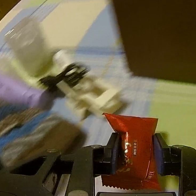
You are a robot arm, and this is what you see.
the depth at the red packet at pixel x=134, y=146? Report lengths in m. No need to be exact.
Around 0.12 m
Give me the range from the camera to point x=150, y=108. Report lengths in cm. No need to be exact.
Around 22 cm
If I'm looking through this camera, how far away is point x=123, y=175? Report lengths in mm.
Around 120 mm
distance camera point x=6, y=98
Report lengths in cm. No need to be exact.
Around 26 cm
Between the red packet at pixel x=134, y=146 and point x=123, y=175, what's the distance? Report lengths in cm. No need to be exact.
Around 2 cm
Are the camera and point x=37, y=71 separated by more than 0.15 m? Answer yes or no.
Yes
